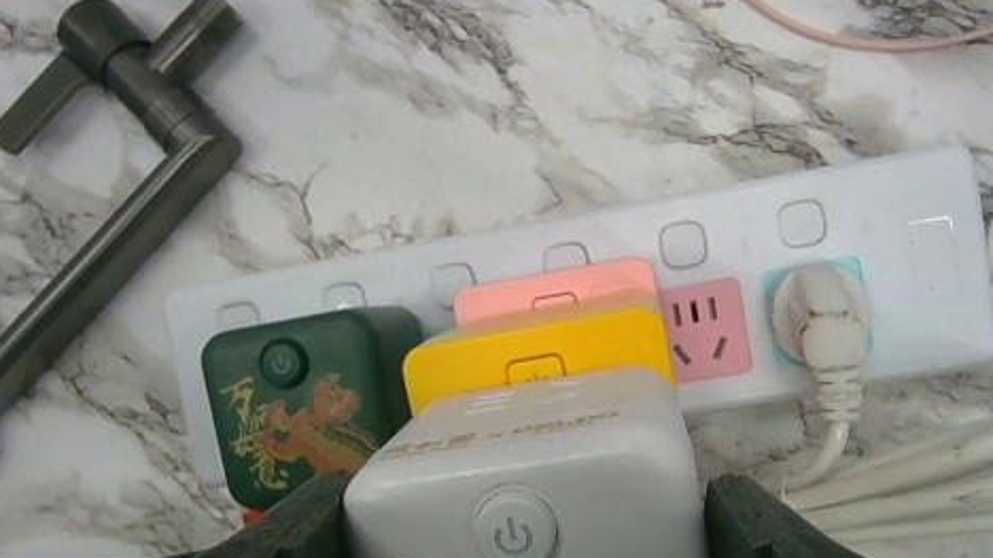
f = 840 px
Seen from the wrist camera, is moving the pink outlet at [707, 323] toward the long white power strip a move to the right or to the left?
right
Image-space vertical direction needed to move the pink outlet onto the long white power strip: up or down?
up
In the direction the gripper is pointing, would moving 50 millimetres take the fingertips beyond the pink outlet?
No
